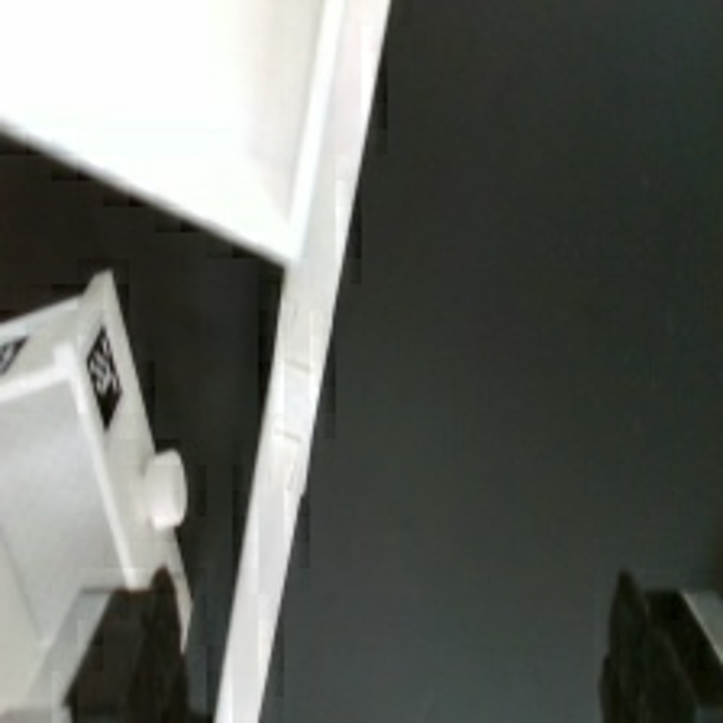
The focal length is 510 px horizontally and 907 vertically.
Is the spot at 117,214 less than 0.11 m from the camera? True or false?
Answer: false
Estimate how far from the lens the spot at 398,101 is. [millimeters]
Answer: ~220 mm
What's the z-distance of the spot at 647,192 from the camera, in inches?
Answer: ~9.5 in
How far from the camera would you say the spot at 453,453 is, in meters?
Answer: ~0.267 m
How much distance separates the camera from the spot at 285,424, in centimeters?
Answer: ~21.9 cm
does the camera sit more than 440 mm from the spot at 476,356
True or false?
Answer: false
